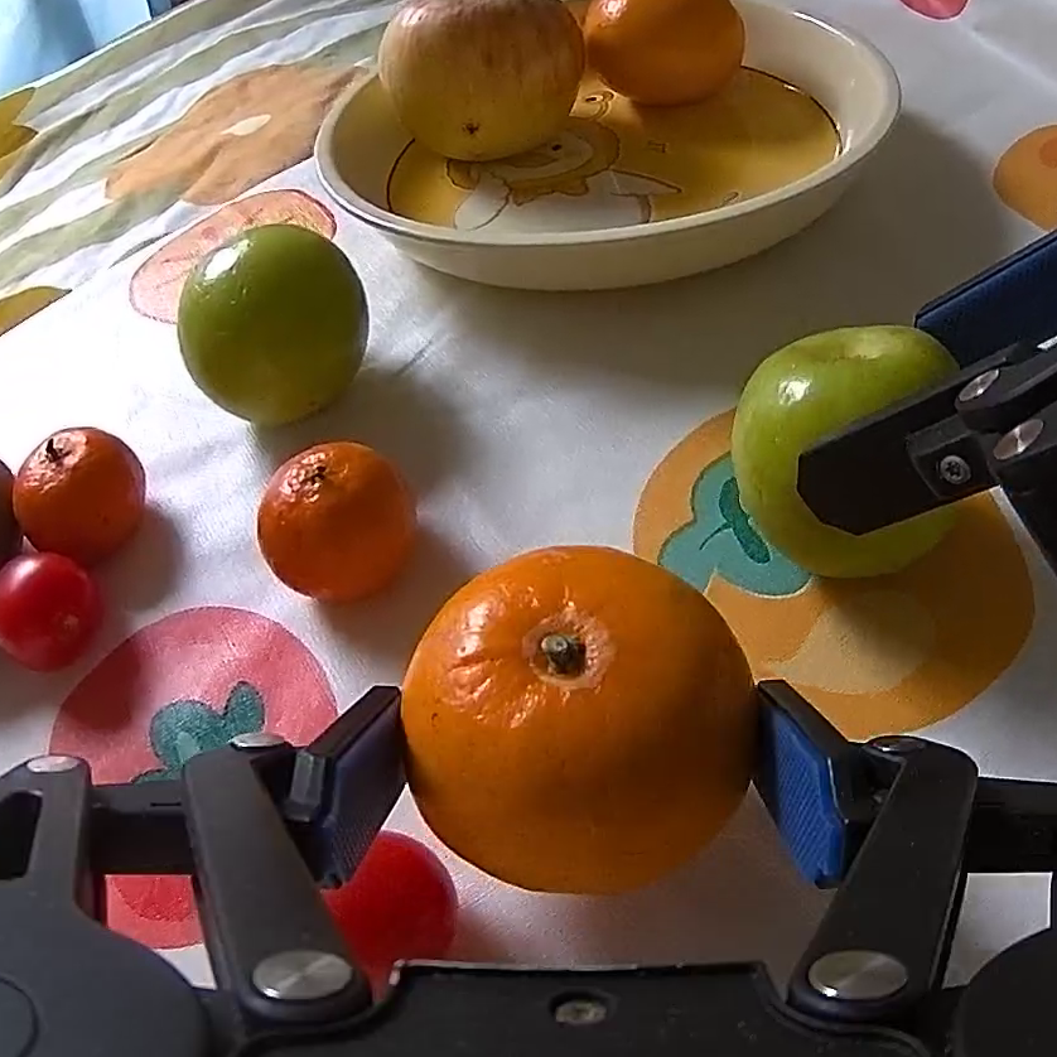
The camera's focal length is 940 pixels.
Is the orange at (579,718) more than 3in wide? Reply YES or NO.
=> NO
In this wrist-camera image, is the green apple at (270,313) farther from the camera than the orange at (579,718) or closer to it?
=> farther
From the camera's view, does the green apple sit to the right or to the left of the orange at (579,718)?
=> left
